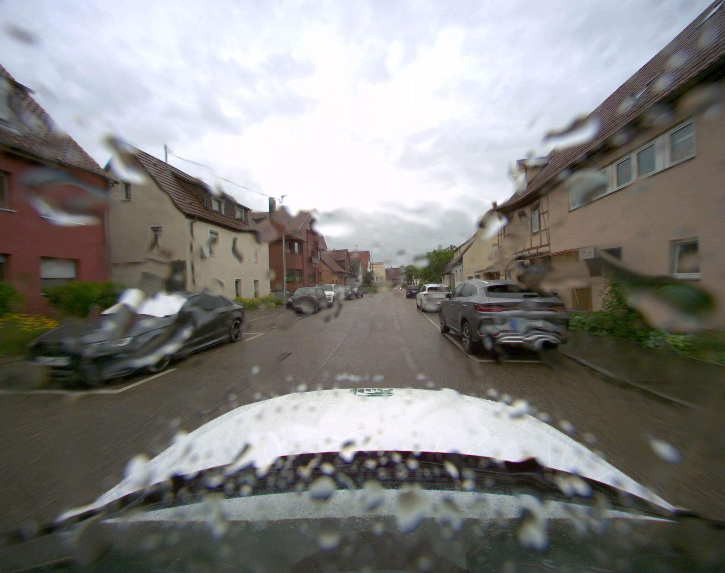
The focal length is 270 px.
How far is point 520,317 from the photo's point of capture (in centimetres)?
522

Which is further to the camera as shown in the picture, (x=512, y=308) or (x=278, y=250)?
(x=278, y=250)

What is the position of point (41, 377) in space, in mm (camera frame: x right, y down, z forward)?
(-4734, 1327, 4115)

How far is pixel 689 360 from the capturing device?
5.08 meters

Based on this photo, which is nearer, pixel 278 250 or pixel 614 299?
pixel 614 299

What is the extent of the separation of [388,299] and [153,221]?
2101cm

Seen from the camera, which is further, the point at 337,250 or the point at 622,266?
the point at 337,250

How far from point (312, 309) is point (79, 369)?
1095cm

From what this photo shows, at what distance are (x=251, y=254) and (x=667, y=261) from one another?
21351 mm

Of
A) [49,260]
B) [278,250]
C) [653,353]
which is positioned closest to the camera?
[653,353]

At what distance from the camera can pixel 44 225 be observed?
885 centimetres

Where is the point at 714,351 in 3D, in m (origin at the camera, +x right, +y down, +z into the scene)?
(6.51, 1.19, 4.93)

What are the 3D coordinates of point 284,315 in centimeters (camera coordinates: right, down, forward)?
(-415, 152, 1454)

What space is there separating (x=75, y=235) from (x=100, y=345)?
843 cm

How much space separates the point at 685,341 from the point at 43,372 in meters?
11.4

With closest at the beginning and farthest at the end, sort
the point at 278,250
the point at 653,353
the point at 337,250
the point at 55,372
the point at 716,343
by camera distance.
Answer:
1. the point at 55,372
2. the point at 716,343
3. the point at 653,353
4. the point at 278,250
5. the point at 337,250

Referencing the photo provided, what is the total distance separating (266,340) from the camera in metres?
7.79

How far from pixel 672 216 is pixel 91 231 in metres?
17.9

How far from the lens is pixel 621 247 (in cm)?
820

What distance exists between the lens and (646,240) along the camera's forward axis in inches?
289

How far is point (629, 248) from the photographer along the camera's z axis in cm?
804

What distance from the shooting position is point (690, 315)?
627 cm

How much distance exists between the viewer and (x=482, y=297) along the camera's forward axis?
215 inches
